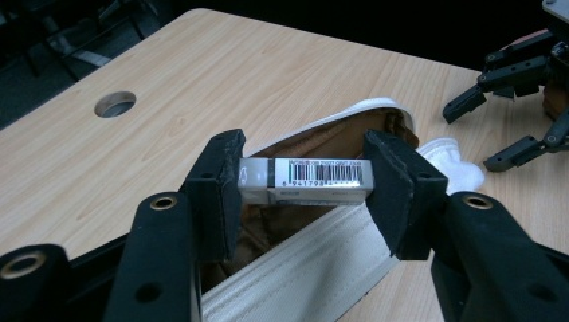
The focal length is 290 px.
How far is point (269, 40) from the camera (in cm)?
43.0
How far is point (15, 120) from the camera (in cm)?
137.8
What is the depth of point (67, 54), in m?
1.639
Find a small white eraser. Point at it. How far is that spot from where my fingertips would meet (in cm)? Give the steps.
Where the fingertips would meet: pixel (311, 177), depth ≈ 11.2 cm
Small white eraser: pixel (305, 180), depth ≈ 9.5 cm
Ahead = object depth − fingertip depth = 9.5 − 11.2 = -1.7 cm
Right of the fingertips ≈ -0.4 cm
Down from the fingertips ≈ 0.0 cm
Distance = √(ahead² + right² + down²) = √((-1.7)² + (-0.4)² + 0.0²) = 1.7 cm
